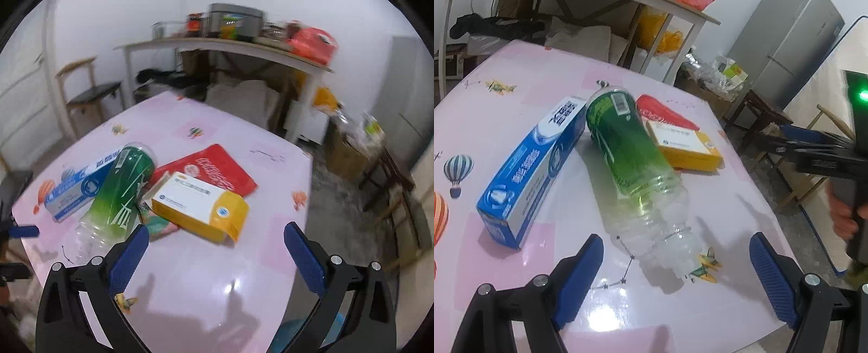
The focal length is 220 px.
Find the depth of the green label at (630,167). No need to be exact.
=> 20 centimeters
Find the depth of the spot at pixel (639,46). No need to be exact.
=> 148 centimeters
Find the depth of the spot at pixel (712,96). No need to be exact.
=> 143 centimeters
